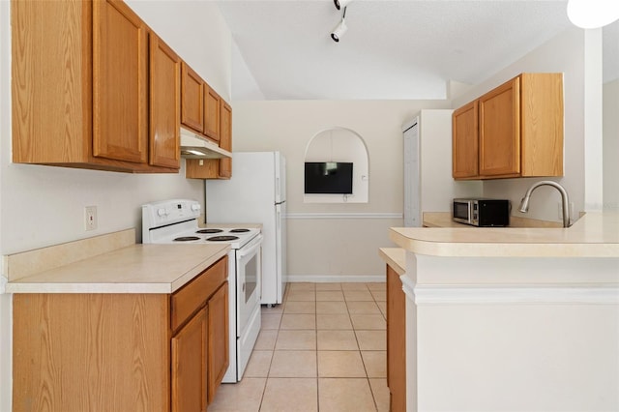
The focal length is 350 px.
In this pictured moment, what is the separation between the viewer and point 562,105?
2.56 metres

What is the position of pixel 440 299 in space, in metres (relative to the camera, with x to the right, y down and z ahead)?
(0.41, 0.29, 1.11)

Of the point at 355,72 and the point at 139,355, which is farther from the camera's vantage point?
the point at 355,72

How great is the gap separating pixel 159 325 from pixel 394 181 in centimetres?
379

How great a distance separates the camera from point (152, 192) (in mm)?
2398

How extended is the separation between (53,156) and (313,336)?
231 centimetres

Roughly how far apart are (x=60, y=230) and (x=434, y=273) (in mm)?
1532

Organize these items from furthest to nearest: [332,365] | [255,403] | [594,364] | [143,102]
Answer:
[332,365] > [255,403] > [143,102] > [594,364]

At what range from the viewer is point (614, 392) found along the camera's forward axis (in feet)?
3.68

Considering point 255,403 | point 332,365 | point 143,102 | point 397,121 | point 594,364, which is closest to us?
point 594,364

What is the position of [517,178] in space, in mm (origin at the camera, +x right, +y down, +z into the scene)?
(1800, -238, 3062)

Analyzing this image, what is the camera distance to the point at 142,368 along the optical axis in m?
1.26

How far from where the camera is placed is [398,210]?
462 centimetres

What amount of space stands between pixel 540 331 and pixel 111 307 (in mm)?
1438

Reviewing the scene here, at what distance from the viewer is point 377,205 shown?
4.62 metres

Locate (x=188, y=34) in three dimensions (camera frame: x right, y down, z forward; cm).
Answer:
(-94, -134, 276)

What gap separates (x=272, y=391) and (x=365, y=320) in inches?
54.2

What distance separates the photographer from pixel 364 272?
4.66 metres

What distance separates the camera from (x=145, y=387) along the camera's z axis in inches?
49.6

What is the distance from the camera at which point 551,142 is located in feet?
8.46

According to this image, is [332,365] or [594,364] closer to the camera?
[594,364]

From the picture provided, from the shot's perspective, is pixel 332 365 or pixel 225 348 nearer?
pixel 225 348

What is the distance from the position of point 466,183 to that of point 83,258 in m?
3.56
